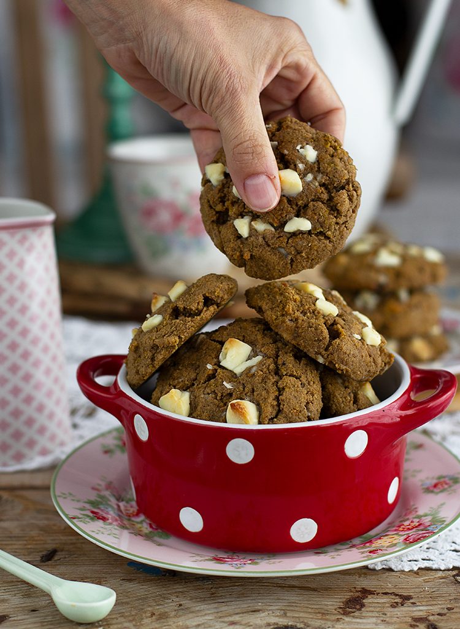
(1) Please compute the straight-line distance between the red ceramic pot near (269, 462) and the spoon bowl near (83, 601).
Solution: About 93 mm.
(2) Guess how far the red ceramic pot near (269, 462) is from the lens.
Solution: About 456 mm.
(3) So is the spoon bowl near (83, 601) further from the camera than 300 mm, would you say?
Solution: Yes.
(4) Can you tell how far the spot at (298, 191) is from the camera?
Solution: About 485 mm.
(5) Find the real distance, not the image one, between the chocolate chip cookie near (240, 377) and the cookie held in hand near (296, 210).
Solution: About 77 mm.
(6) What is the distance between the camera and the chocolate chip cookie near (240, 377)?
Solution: About 477 mm.
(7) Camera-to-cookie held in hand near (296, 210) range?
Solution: About 487 mm.
